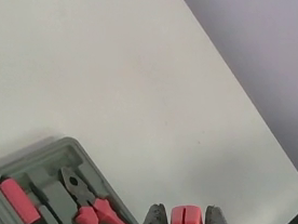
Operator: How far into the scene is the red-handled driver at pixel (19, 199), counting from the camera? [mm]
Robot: about 452 mm
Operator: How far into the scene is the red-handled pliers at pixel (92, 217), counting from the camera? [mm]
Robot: about 484 mm
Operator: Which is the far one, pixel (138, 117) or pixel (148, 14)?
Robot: pixel (148, 14)
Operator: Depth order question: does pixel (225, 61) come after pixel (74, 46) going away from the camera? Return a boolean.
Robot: true
